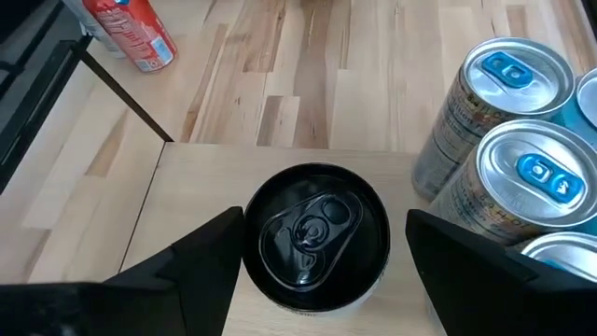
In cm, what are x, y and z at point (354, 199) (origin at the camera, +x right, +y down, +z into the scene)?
(1.8, 1.1, 10.9)

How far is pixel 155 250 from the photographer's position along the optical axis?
0.907ft

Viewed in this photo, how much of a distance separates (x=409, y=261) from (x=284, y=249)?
17.7 cm

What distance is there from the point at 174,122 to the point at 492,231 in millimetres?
371

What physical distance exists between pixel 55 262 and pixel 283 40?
1.287 ft

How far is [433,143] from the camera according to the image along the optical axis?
0.703 ft

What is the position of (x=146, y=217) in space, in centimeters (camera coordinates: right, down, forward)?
(-15.3, 4.9, 29.2)

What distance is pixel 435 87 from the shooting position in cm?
37.2

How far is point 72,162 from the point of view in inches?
15.11

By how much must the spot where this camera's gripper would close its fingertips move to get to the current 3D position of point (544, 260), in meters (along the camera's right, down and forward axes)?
(0.084, 0.018, 0.009)

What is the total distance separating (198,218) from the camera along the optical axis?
0.937 ft

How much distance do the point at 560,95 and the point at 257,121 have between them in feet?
0.97

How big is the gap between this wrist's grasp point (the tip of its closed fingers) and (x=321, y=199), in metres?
0.008

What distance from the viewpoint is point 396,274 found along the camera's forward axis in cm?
24.4

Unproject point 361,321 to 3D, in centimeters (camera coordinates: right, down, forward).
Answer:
(4.4, 11.9, 23.3)

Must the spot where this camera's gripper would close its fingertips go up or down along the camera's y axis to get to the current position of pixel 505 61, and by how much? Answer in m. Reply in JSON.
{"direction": "up", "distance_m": 0.075}

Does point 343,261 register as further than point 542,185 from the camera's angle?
No

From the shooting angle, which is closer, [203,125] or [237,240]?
[237,240]

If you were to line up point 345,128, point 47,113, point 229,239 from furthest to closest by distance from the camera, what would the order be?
point 47,113
point 345,128
point 229,239

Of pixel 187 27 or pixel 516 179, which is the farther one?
pixel 187 27

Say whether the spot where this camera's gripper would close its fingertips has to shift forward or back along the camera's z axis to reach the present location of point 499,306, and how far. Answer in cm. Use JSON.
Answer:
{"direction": "back", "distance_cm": 4.6}

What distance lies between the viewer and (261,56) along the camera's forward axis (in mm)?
428

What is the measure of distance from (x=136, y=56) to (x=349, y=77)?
28.6 cm

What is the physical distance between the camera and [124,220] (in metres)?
0.34

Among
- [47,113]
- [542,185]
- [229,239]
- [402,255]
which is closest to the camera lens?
[229,239]

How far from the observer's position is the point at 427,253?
0.298ft

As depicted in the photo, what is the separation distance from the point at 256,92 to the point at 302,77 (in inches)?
2.58
